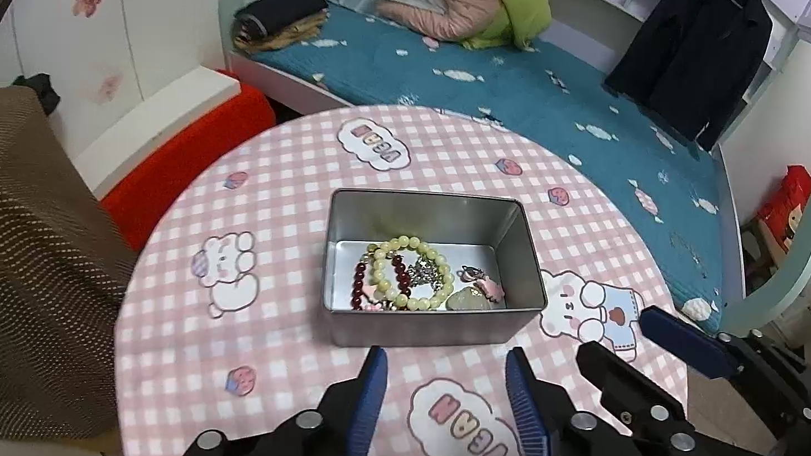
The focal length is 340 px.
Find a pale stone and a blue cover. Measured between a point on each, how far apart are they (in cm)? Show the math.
Pale stone: at (468, 298), depth ≈ 27.7 cm
Blue cover: at (502, 72), depth ≈ 109.9 cm
Offset in the image plane ≈ 76.6 cm
Depth offset = 109.9 − 27.7 = 82.2 cm
Total distance = √(offset in the image plane² + depth offset²) = √(76.6² + 82.2²) = 112.4 cm
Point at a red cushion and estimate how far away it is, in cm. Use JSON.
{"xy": [189, 150], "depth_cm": 79.3}
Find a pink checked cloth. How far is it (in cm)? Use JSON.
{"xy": [278, 357], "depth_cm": 22.8}
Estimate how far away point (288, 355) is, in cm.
23.0
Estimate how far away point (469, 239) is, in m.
0.305
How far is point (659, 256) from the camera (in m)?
0.770
